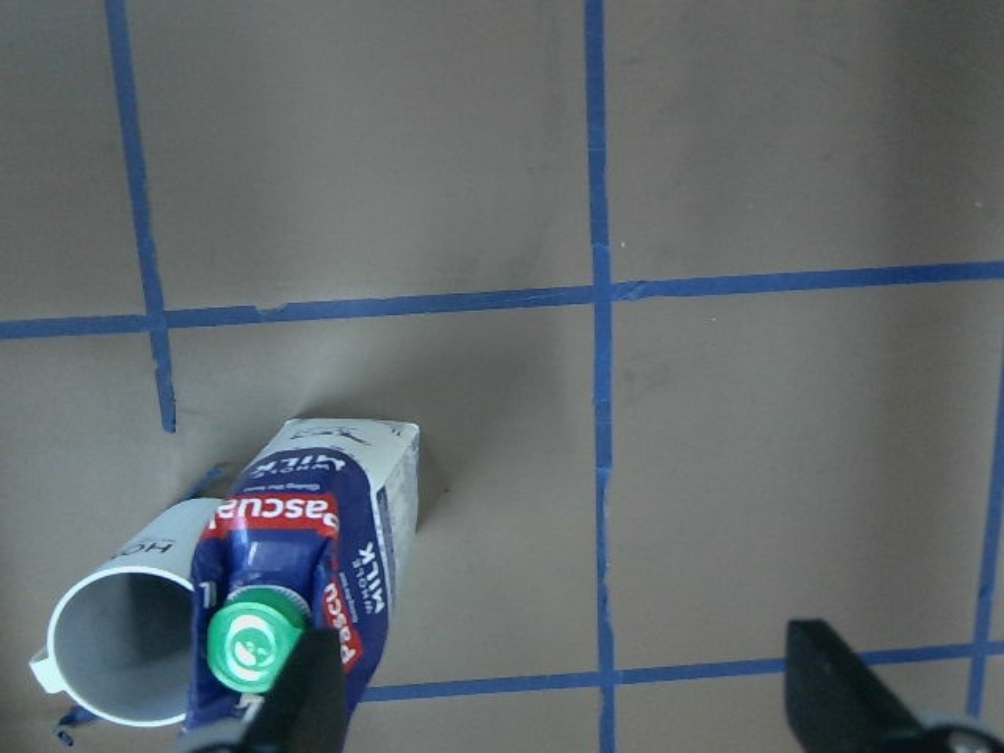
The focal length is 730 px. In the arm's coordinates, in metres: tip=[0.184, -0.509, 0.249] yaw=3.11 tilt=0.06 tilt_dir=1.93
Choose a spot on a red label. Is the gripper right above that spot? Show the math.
Red label: pixel (270, 510)
Spot straight below the gripper: (516, 409)
Error right in the image ≈ -0.091 m
Error up in the image ≈ 0.000 m
Image right, in the arm's axes = (cos(yaw), sin(yaw)) = (cos(3.11), sin(3.11)) = (-1.000, 0.032)
Image up, in the arm's axes = (-sin(yaw), cos(yaw)) = (-0.032, -1.000)
Move = error right × image right + error up × image up = -0.091 × (-1.000, 0.032) + 0.000 × (-0.032, -1.000) = (0.091, -0.003) m
New position = tip + move = (0.184, -0.509) + (0.091, -0.003) = (0.275, -0.512) m
Distance to move = √(0.091² + (-0.003)²) = 0.091 m
Lined up (within 0.02 m)? 0.091 ≥ 0.02, so no
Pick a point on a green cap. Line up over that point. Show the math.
Green cap: pixel (256, 631)
Spot straight below the gripper: (516, 409)
Error right in the image ≈ -0.090 m
Error up in the image ≈ -0.031 m
Image right, in the arm's axes = (cos(yaw), sin(yaw)) = (cos(3.11), sin(3.11)) = (-1.000, 0.032)
Image up, in the arm's axes = (-sin(yaw), cos(yaw)) = (-0.032, -1.000)
Move = error right × image right + error up × image up = -0.090 × (-1.000, 0.032) + (-0.031) × (-0.032, -1.000) = (0.091, 0.028) m
New position = tip + move = (0.184, -0.509) + (0.091, 0.028) = (0.275, -0.481) m
Distance to move = √(0.091² + 0.028²) = 0.095 m
Lined up already (within 0.02 m)? 0.095 ≥ 0.02, so no
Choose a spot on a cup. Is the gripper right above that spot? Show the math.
Cup: pixel (116, 651)
Spot straight below the gripper: (516, 409)
Error right in the image ≈ -0.211 m
Error up in the image ≈ -0.111 m
Image right, in the arm's axes = (cos(yaw), sin(yaw)) = (cos(3.11), sin(3.11)) = (-1.000, 0.032)
Image up, in the arm's axes = (-sin(yaw), cos(yaw)) = (-0.032, -1.000)
Move = error right × image right + error up × image up = -0.211 × (-1.000, 0.032) + (-0.111) × (-0.032, -1.000) = (0.215, 0.104) m
New position = tip + move = (0.184, -0.509) + (0.215, 0.104) = (0.399, -0.405) m
Distance to move = √(0.215² + 0.104²) = 0.239 m
Lined up (within 0.02 m)? 0.239 ≥ 0.02, so no
